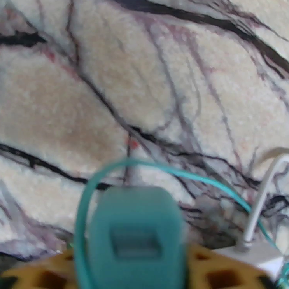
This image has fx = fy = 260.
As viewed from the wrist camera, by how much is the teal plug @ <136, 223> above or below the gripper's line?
0.033 meters up
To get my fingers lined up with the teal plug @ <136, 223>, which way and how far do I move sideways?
0.004 meters right
